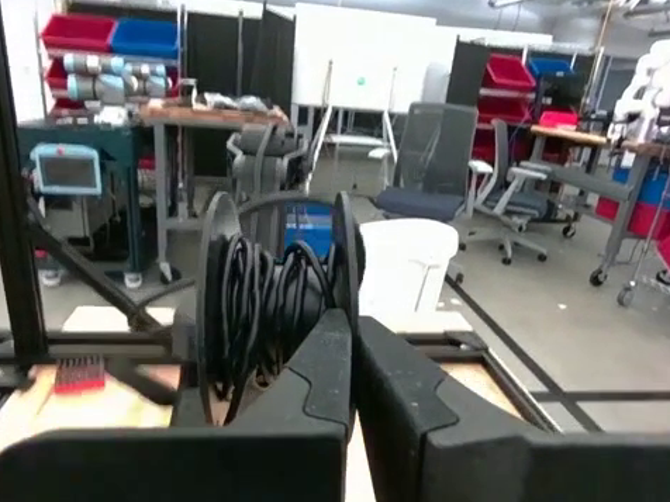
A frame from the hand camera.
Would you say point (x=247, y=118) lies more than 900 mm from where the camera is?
Yes
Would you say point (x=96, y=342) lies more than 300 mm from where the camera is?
Yes
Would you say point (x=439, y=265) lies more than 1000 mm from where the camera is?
Yes
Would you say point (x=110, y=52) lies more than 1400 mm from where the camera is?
Yes
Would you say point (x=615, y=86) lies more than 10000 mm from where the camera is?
No
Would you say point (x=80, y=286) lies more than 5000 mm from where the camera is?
No
